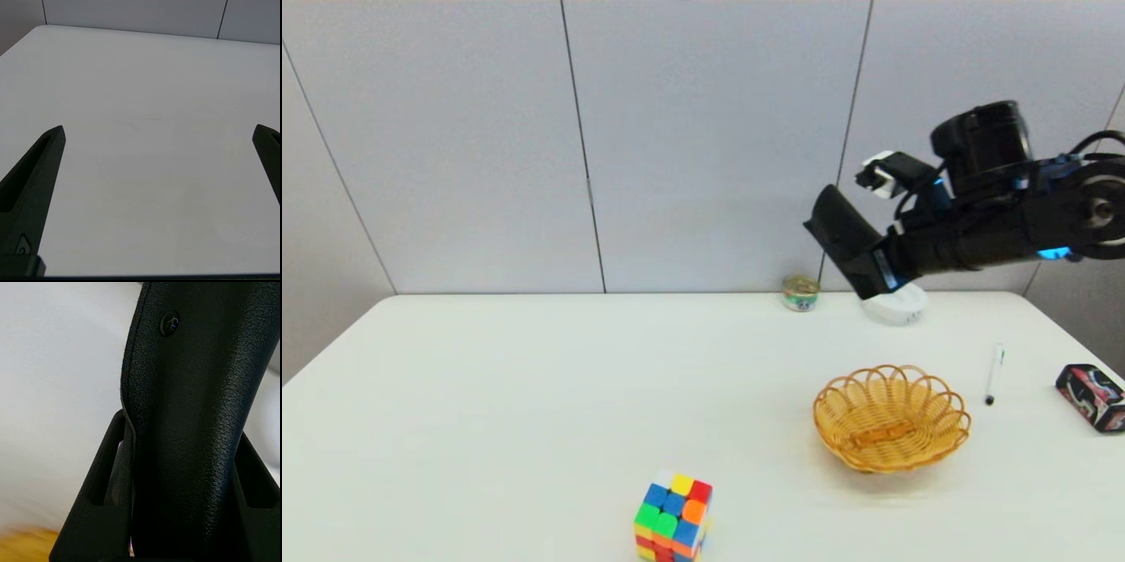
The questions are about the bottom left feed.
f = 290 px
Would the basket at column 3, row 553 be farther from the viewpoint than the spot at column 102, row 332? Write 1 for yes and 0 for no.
0
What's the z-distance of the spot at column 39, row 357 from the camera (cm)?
Somewhere near 32.0 centimeters.
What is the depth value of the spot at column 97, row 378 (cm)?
32.6 centimeters.
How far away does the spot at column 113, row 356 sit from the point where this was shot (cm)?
Close to 33.8 centimeters.
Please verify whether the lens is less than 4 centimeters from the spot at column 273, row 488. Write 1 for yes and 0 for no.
0
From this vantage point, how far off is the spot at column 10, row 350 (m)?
0.316 meters.
